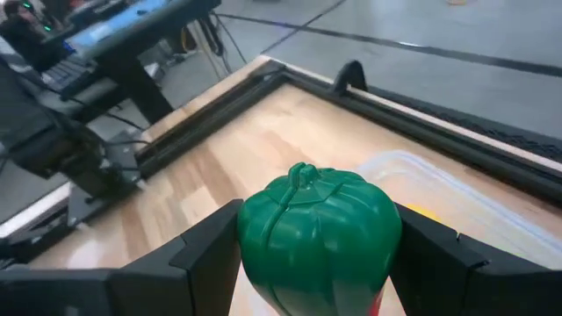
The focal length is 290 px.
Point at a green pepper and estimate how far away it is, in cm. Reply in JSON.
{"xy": [320, 224], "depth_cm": 7.2}
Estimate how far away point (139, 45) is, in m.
0.76
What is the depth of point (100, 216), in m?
0.45
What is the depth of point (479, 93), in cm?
155.8
